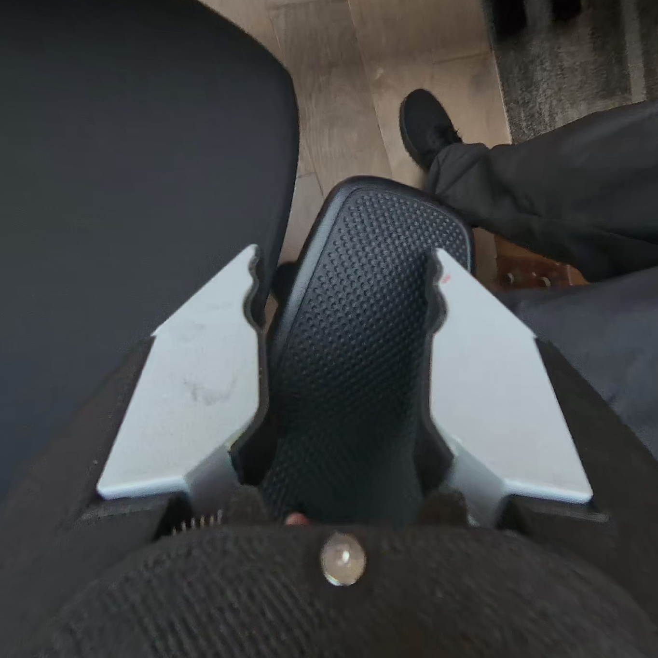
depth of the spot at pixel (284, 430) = 6.0 inches.
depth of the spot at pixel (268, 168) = 11.8 inches.
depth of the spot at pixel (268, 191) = 12.0 inches.
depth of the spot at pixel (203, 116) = 11.0 inches.
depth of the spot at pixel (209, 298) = 4.1 inches.
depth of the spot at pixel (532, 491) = 2.5 inches.
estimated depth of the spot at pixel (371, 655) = 1.8 inches.
